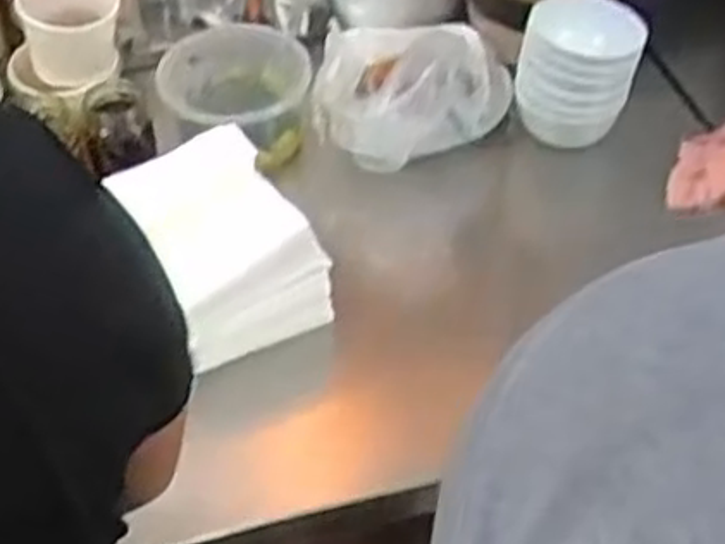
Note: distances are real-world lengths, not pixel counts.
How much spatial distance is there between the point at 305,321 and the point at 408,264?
0.653ft

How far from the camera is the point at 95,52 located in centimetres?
109.3

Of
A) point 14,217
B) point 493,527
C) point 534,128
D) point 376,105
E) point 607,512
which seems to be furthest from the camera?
point 534,128

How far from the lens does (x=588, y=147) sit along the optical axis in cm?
112.8

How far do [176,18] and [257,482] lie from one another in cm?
54.9

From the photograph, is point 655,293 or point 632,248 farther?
point 632,248

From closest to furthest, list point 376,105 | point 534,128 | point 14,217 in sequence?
point 14,217, point 376,105, point 534,128

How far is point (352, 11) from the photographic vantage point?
4.092ft

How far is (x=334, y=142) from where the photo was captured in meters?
1.074

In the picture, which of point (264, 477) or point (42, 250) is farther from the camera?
point (264, 477)

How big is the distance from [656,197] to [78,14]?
24.09 inches

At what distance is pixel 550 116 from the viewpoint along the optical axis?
43.28 inches

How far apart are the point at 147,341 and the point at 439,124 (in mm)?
561

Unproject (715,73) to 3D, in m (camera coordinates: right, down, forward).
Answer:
(0.339, -0.191, 1.140)

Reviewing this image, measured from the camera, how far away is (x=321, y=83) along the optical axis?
1113mm

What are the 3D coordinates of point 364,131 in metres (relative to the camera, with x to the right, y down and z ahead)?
(0.001, -0.124, 1.030)

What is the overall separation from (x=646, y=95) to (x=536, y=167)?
0.403ft

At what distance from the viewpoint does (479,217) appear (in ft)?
3.800

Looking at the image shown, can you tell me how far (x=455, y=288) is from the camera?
117.9cm

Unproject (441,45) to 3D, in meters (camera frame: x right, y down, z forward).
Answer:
(0.070, -0.200, 1.032)

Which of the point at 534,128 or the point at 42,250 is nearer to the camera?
the point at 42,250

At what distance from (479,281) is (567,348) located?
2.884 feet

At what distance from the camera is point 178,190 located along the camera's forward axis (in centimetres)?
99.4
